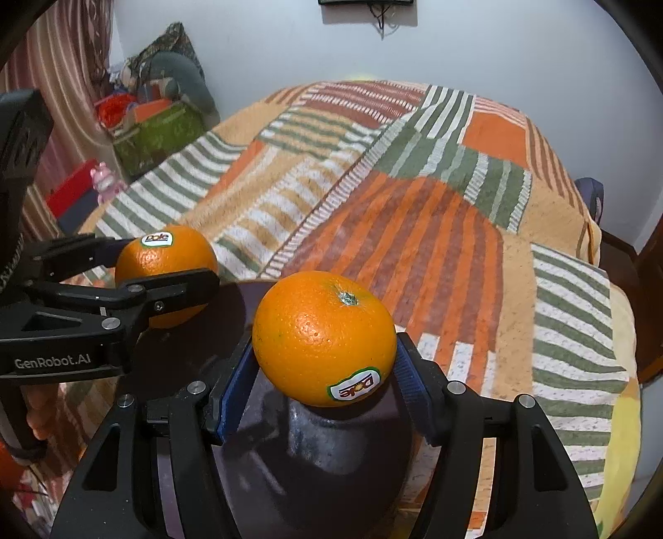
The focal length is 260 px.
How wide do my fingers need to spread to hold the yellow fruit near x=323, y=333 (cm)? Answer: roughly 5.8cm
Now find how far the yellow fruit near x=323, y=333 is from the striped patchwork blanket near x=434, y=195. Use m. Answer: Somewhere around 0.215m.
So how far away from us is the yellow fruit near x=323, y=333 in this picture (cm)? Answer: Its depth is about 8.4cm.
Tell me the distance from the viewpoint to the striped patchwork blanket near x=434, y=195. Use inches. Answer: The depth is 9.3in.
